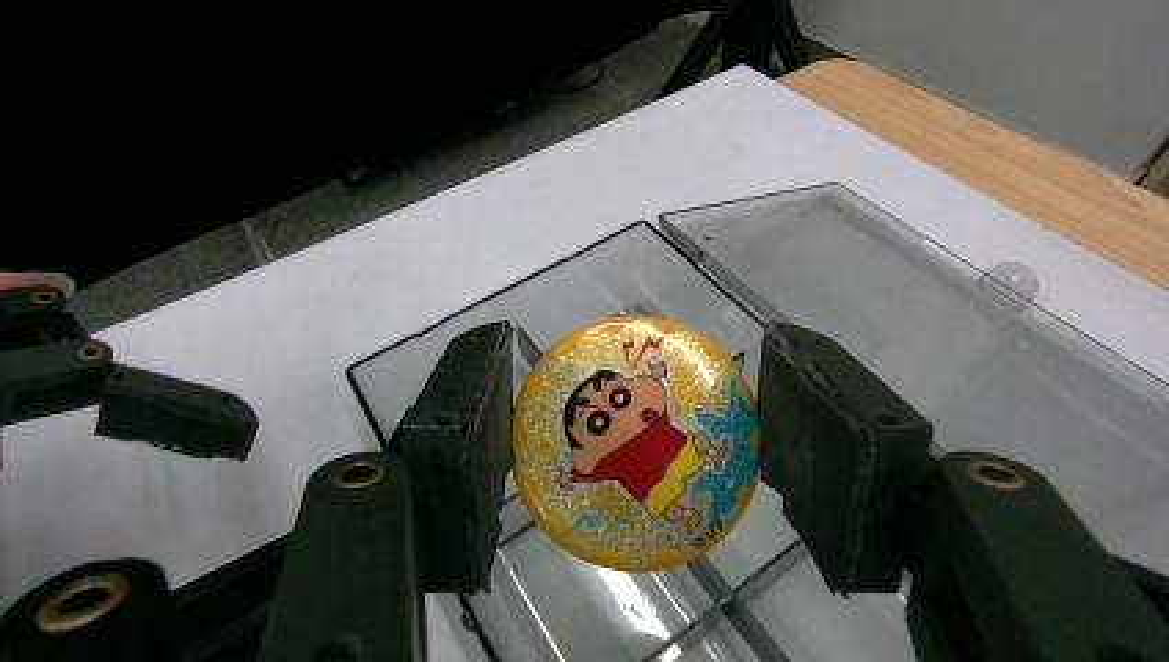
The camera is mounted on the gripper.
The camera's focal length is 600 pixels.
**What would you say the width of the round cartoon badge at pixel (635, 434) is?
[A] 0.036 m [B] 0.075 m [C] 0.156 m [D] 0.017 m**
A

